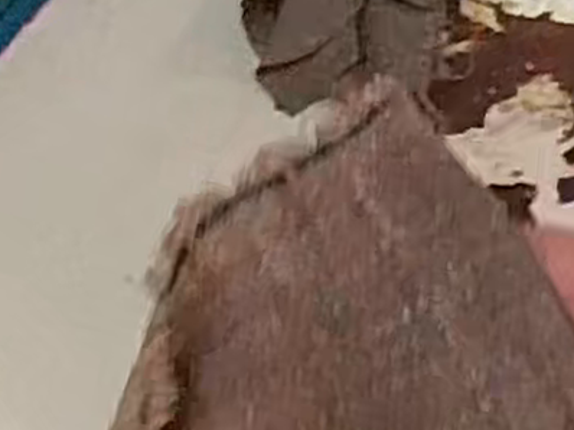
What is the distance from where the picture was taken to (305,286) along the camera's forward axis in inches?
15.08

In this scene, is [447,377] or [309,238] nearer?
[447,377]

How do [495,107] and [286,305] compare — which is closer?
[286,305]

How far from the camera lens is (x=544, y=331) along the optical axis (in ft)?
1.164

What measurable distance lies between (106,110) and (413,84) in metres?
0.170

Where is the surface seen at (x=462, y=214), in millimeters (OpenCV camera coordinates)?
(60, 0, 379)

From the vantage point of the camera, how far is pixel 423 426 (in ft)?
1.119

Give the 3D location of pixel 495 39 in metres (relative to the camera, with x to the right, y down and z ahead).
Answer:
(0.122, -0.103, 0.646)

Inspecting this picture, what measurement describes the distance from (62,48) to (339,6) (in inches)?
6.30

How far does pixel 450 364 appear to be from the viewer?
0.353 metres

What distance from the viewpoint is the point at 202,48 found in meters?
0.639

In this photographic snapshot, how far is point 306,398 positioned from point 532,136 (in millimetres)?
291

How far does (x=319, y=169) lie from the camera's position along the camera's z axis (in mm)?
392

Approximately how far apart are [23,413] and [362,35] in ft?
0.886

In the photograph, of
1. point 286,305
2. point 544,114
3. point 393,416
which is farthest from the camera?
point 544,114

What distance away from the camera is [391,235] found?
0.380 m

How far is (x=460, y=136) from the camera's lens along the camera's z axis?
59.9cm

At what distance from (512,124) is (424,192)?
0.780 ft

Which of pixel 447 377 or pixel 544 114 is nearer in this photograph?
pixel 447 377

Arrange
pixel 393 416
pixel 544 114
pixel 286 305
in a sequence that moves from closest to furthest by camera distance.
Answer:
pixel 393 416, pixel 286 305, pixel 544 114

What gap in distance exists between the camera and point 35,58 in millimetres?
635

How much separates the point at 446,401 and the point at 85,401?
0.221 metres

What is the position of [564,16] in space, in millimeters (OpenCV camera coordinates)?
(168, -120, 664)
